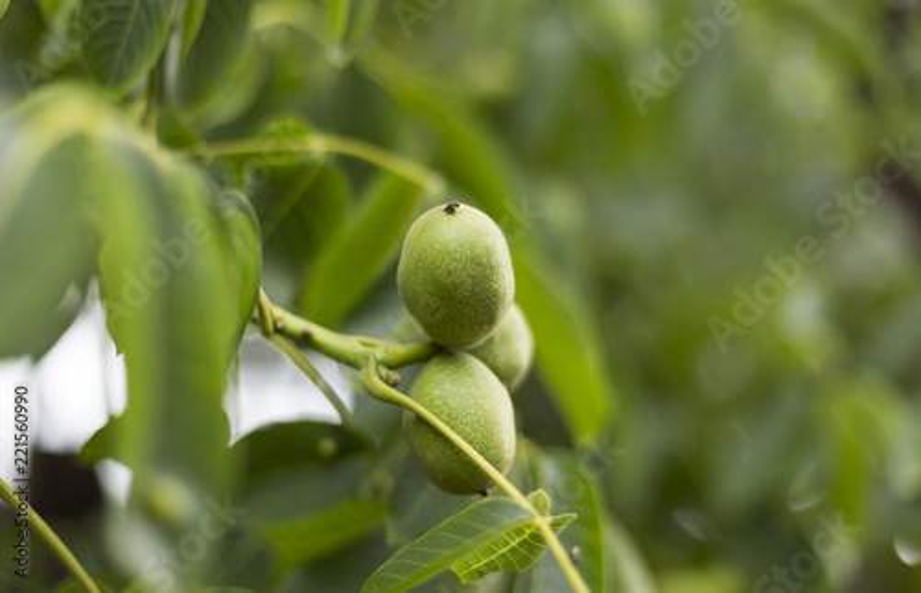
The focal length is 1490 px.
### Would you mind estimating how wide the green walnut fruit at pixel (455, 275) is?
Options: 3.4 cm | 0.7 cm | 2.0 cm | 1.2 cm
3.4 cm

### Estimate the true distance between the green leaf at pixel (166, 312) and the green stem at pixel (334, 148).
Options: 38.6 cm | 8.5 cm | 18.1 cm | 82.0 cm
18.1 cm

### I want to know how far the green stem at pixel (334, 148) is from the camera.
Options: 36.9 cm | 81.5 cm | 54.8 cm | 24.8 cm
54.8 cm

